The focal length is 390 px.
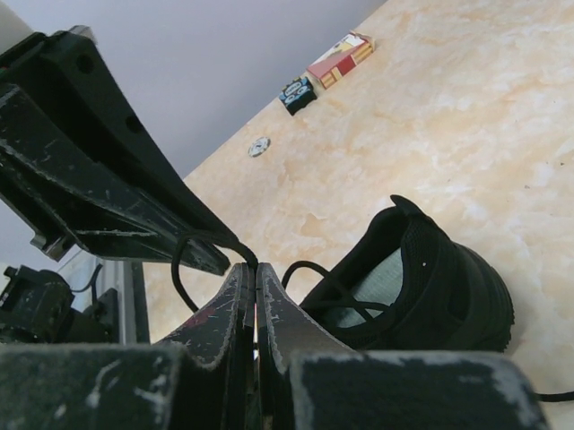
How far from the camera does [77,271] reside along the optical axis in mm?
703

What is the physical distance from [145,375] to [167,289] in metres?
0.512

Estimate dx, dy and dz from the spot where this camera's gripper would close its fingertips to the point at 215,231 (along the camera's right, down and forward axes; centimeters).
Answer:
(-2.4, -1.3, 4.5)

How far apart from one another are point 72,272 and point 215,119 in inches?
15.74

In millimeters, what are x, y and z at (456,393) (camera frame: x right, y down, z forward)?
(14, 14, 32)

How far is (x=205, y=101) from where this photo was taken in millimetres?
701

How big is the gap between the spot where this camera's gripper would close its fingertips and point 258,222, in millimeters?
343

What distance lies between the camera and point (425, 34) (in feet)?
1.765

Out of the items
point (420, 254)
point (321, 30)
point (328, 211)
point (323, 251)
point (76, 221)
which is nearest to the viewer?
point (76, 221)

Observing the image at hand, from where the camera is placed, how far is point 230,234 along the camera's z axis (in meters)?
0.197

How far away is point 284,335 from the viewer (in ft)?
0.263

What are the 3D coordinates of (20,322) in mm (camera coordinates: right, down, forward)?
(-288, 117, 399)

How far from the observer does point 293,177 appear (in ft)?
1.656

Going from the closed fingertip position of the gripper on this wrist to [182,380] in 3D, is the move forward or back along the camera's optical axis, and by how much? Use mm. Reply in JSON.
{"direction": "back", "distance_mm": 113}

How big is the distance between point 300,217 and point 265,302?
35.2 cm

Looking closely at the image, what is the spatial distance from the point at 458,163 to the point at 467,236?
0.276 ft

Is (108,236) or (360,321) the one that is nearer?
(108,236)

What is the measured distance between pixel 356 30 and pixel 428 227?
21.78 inches

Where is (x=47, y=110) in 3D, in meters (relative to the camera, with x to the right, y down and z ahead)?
(-0.105, -0.046, 0.164)

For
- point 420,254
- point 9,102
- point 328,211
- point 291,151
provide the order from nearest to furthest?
point 9,102, point 420,254, point 328,211, point 291,151

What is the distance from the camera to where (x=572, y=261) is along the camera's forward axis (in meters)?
0.268

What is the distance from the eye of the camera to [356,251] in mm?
259

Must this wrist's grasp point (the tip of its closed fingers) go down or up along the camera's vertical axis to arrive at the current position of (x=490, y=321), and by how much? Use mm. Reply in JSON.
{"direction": "down", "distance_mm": 43}

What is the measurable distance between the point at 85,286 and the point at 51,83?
562mm

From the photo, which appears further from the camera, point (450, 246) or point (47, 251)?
point (450, 246)

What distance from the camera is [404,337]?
220mm

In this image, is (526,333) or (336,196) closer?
(526,333)
